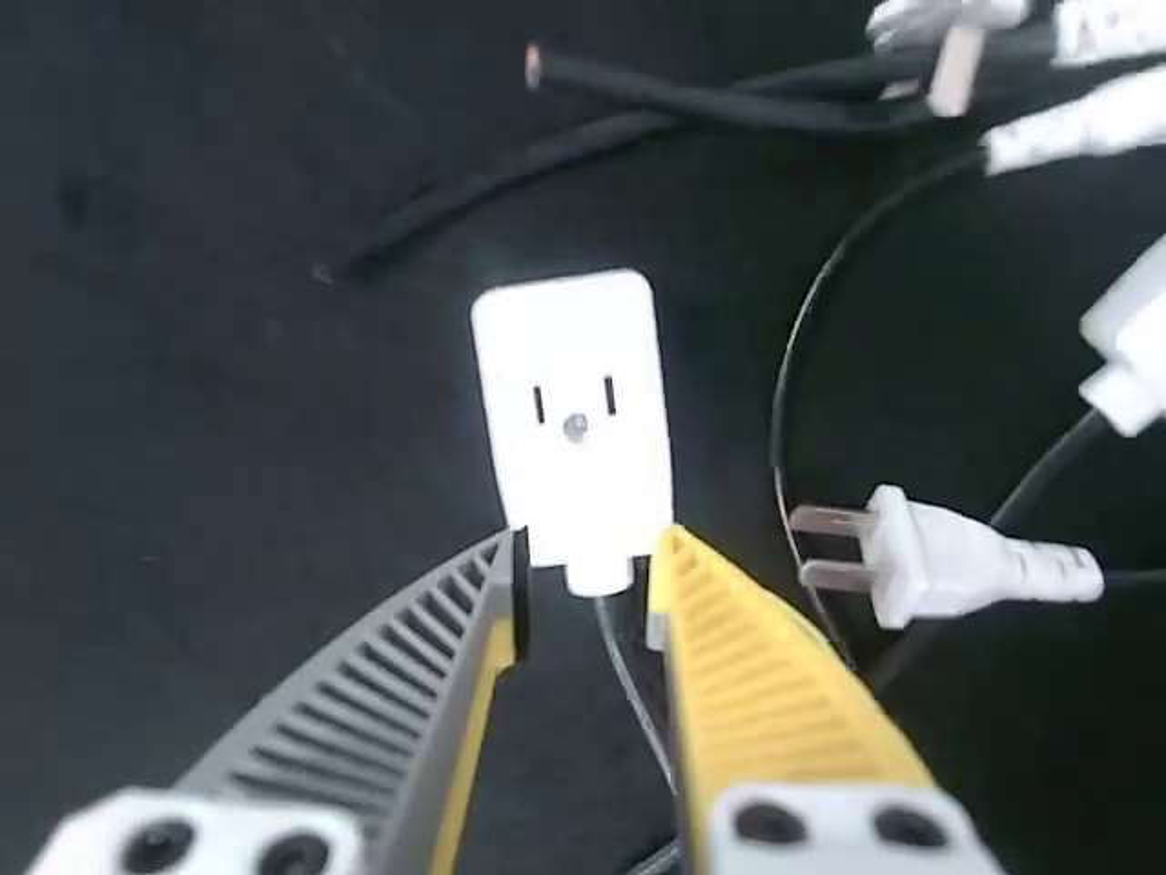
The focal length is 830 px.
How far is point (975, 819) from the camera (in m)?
0.172
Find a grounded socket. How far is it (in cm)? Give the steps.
Pixel: (571, 400)
Endpoints: (558, 279), (603, 595)
Span in the image = √((603 − 558)² + (595 − 279)²) = 319 px
Actual span ≈ 5.6 cm
Depth = focal length × actual span / span in the image = 830 × 5.6 / 319 = 14.6 cm
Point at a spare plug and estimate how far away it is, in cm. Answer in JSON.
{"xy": [930, 560], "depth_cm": 14.4}
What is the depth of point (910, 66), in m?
0.147
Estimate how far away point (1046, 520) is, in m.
0.159
